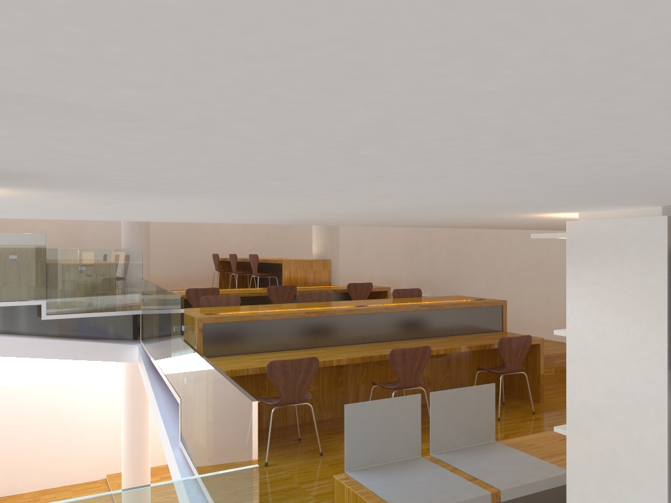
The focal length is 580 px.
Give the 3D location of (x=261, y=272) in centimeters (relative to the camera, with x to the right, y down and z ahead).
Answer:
(-139, 39, 1097)

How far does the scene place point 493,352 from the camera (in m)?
5.79

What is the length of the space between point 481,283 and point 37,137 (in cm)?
804

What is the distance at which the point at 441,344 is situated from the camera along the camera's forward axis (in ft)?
16.7

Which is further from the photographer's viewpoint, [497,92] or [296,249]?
[296,249]

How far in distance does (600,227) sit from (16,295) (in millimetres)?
6484

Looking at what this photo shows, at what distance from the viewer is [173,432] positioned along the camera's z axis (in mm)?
4688

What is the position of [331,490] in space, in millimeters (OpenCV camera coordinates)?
(-21, 1420, 3455)

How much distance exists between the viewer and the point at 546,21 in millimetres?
317

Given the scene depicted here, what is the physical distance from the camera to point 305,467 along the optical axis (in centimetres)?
381

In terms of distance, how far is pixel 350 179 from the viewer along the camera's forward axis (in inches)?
39.9

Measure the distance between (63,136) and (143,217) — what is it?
1552mm

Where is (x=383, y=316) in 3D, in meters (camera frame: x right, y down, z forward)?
(0.43, 0.59, 5.24)

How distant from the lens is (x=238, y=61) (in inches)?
15.1

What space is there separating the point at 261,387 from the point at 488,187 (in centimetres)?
379

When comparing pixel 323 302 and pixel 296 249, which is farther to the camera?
pixel 296 249

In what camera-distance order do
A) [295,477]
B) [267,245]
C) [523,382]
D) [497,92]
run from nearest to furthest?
1. [497,92]
2. [295,477]
3. [523,382]
4. [267,245]

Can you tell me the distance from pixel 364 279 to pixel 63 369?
5.66 meters

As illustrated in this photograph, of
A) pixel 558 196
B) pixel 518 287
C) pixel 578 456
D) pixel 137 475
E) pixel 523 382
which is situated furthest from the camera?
pixel 137 475

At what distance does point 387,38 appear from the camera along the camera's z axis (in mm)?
343

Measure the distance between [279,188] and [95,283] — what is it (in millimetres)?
6454

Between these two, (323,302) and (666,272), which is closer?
(666,272)

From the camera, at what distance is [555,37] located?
34 cm
